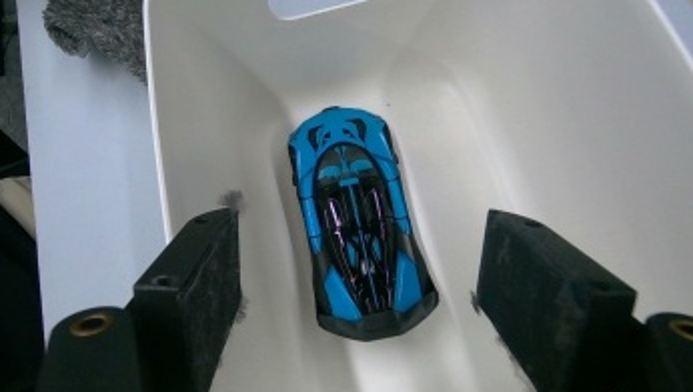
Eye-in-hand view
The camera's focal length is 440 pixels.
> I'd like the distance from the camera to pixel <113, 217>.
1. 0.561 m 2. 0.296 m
2. 0.296 m
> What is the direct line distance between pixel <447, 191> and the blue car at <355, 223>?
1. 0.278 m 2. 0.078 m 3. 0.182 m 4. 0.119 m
2. 0.078 m
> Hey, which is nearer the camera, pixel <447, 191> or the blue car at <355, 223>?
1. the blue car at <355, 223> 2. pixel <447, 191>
1. the blue car at <355, 223>
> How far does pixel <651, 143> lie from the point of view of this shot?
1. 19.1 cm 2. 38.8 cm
1. 19.1 cm
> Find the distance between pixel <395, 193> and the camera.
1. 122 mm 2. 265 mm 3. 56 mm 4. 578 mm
2. 265 mm
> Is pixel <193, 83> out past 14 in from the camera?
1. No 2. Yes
1. No
